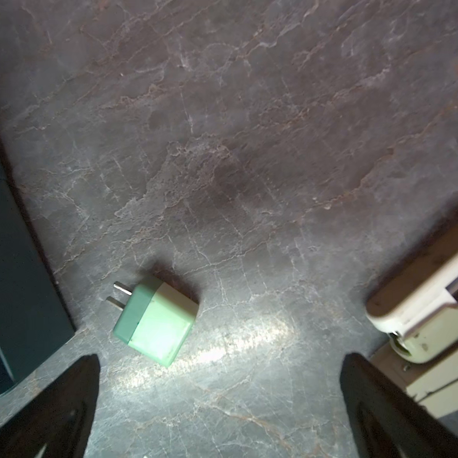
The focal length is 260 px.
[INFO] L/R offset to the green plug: 4.1 cm left.
